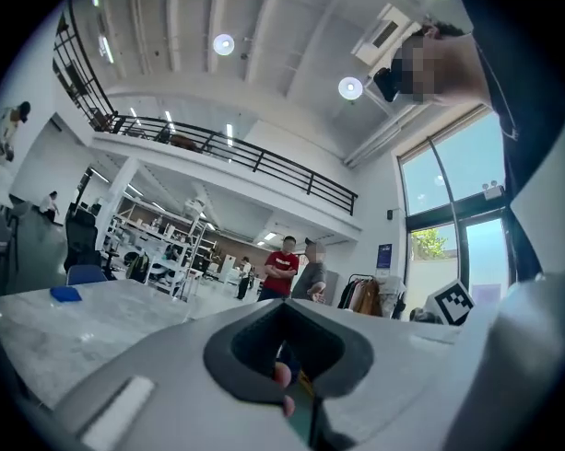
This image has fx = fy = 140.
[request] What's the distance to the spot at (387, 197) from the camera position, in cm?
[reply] Around 245.5 centimeters.
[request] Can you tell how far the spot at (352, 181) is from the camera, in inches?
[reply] The spot at (352, 181) sits about 143.2 inches away.
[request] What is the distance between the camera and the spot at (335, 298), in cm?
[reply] Depth: 281.9 centimeters.
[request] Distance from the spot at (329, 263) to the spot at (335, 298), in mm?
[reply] I'd say 963 millimeters.
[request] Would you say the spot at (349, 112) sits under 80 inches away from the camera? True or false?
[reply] false
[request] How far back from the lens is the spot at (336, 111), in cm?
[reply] Looks like 329.8 centimeters.
